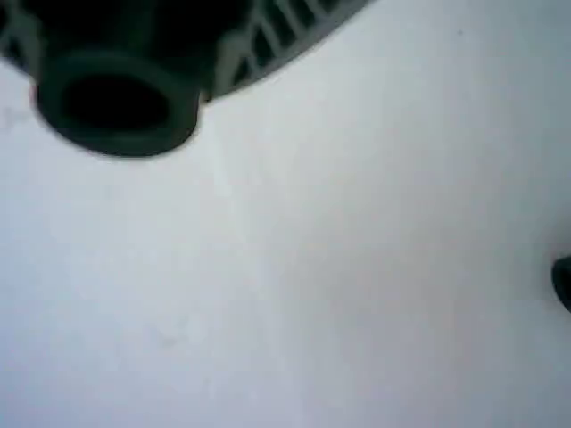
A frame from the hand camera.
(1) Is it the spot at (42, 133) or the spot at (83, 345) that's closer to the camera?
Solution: That's the spot at (42, 133).
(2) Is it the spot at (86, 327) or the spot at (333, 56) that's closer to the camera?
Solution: That's the spot at (333, 56).
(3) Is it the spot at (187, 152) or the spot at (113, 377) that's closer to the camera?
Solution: That's the spot at (187, 152).
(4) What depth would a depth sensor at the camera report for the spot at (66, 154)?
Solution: Its depth is about 148 mm.
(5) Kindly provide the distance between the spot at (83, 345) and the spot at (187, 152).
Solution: approx 101 mm
